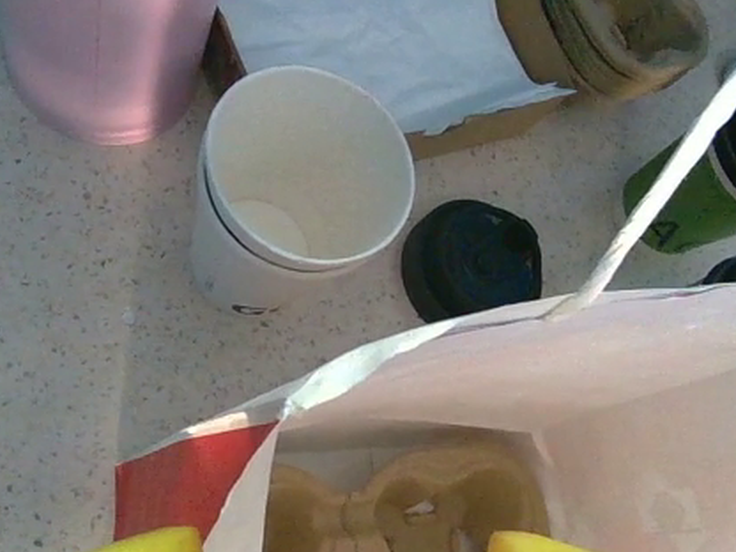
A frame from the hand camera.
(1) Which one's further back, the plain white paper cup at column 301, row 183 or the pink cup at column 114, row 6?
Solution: Comparing the plain white paper cup at column 301, row 183 with the pink cup at column 114, row 6, the object at greater depth is the plain white paper cup.
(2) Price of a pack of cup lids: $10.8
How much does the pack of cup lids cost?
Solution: The pack of cup lids costs $10.8.
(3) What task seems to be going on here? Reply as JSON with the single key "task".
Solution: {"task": "clearing used cups and packaging into a paper bag"}
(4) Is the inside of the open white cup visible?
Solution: Yes, it is.
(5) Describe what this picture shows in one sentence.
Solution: A speckled countertop holds an open white cup, a black lid, a pink container, a green cup and some cardboard packaging, with an open paper bag holding a brown molded carrier in front and yellow gripper tips at the bottom edge.
